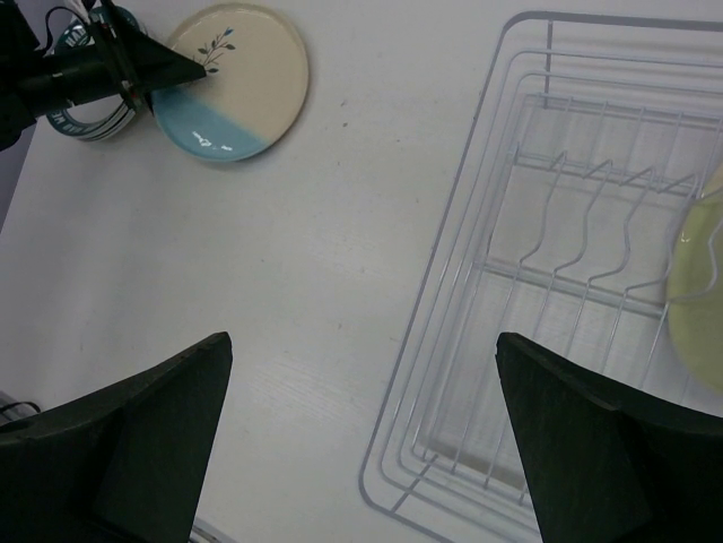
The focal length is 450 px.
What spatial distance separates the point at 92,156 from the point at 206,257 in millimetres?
283

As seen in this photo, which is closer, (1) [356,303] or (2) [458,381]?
(2) [458,381]

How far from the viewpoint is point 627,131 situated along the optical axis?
0.41m

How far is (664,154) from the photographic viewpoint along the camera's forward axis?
0.39 meters

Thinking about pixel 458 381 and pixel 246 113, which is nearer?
pixel 458 381

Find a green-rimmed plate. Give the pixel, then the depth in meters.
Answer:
(96, 127), 0.612 meters

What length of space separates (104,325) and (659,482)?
677 millimetres

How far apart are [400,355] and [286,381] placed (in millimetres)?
136

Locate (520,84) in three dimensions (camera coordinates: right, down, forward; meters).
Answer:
(0.155, -0.193, 0.448)

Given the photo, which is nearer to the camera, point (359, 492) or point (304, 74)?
point (359, 492)

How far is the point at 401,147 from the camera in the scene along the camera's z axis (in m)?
0.48

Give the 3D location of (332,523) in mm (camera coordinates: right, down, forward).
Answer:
(-35, 254, 452)

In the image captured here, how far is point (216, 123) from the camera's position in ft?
1.88

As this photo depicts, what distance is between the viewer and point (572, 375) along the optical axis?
0.10 m

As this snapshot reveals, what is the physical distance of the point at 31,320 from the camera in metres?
0.66

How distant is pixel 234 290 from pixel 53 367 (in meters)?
0.33

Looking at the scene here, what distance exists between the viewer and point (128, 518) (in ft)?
0.28

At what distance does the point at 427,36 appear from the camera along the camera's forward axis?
493mm
